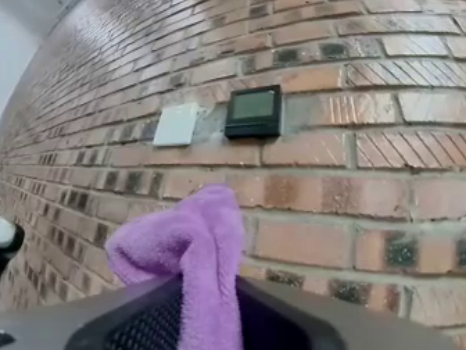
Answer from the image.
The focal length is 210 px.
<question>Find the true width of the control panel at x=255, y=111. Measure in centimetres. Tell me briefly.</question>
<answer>To grasp the control panel at x=255, y=111, the gripper must open about 8.9 cm.</answer>
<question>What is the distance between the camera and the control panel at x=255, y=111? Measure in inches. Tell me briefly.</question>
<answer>The depth of the control panel at x=255, y=111 is 12.3 in.</answer>
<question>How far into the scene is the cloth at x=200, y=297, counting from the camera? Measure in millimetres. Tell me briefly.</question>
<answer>Relative to the camera, the cloth at x=200, y=297 sits at a depth of 93 mm.</answer>
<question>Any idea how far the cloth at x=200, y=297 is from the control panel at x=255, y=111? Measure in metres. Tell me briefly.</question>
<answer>The 3D distance between the cloth at x=200, y=297 and the control panel at x=255, y=111 comes to 0.278 m.</answer>
